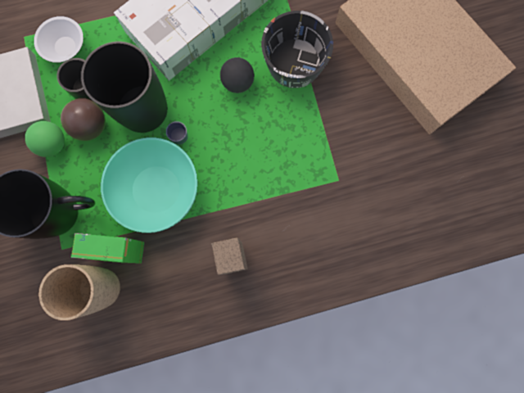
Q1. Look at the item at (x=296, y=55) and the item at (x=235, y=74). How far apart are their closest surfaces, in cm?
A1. 2.2

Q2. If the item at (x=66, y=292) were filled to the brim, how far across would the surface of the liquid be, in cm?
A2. 6.5

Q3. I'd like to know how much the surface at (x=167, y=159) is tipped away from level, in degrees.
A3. 36

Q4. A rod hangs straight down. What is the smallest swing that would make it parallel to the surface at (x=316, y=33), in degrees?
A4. 10

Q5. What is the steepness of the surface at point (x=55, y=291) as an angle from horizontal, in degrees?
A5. 89

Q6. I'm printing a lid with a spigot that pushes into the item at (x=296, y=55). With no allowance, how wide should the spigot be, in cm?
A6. 10.4

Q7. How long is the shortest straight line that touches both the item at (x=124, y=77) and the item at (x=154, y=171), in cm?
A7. 2.1

